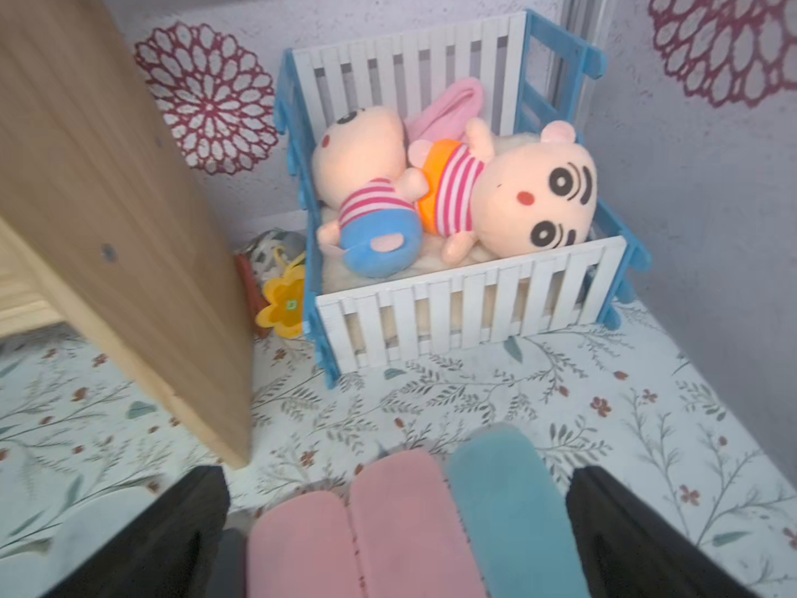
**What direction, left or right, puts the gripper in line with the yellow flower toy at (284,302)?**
left

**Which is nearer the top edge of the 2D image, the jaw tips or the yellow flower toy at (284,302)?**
the yellow flower toy at (284,302)

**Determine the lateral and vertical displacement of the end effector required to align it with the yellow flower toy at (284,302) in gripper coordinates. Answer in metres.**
0.123 m left / 0.111 m down

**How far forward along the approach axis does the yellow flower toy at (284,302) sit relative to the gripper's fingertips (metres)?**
0.280 m

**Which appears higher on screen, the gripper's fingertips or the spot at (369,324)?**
the spot at (369,324)

